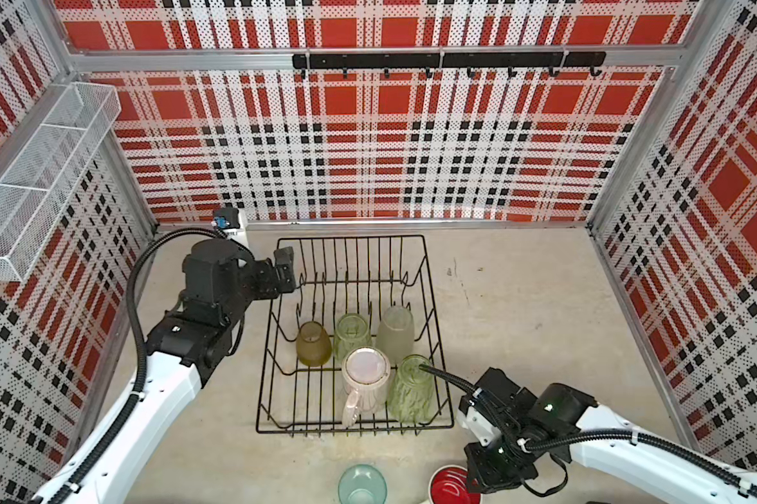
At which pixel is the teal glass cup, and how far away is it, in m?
(362, 489), 0.816 m
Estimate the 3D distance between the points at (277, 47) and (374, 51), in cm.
18.9
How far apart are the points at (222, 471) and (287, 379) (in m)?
0.205
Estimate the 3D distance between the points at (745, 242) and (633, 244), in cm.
32.3
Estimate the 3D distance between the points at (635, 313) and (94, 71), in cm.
129.9
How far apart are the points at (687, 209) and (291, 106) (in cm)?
84.1
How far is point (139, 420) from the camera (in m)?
0.465
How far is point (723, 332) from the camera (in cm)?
85.1
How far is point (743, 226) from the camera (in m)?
0.806
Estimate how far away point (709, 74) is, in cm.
88.1
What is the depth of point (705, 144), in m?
0.894
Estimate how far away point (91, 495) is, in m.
0.412
